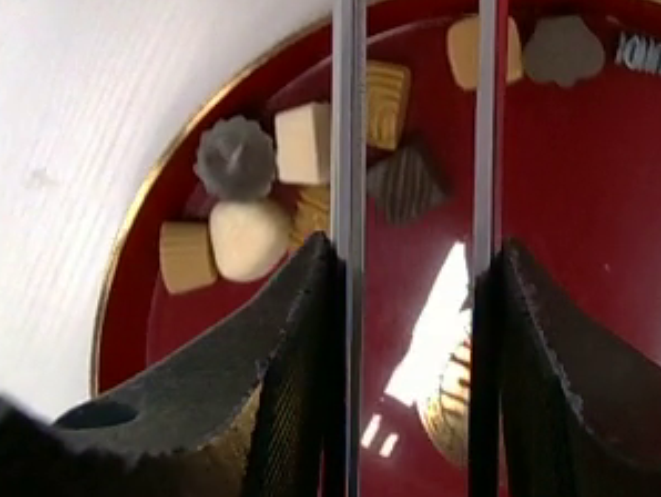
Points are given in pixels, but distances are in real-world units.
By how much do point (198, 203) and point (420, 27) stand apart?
10.2 centimetres

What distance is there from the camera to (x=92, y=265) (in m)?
0.350

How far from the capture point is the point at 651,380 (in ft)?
0.282

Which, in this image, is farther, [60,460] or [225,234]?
[225,234]

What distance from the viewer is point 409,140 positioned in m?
0.307

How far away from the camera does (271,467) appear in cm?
7.8

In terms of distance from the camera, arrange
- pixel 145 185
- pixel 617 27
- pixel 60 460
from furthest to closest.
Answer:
pixel 145 185 → pixel 617 27 → pixel 60 460

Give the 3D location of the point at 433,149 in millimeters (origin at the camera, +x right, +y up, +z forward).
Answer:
(37, 36, 308)

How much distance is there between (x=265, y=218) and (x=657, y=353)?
0.491 ft

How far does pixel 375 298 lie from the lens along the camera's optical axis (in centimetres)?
32.5

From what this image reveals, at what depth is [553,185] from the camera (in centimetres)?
30.5

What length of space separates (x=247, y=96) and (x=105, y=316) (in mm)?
93

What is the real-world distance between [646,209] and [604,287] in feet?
0.105

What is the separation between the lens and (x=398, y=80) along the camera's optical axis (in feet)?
0.933

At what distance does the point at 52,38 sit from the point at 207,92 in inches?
2.50

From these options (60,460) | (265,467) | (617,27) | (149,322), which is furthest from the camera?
(149,322)

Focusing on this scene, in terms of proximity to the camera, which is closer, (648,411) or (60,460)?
(60,460)

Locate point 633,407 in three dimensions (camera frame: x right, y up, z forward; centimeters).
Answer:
(2.8, -1.5, 7.9)

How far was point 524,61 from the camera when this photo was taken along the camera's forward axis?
0.285 metres

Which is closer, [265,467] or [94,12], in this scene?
[265,467]

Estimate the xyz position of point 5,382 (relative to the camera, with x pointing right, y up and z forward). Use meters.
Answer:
(-0.127, -0.052, 0.366)

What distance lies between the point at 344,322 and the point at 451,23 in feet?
0.624

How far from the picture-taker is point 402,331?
326mm
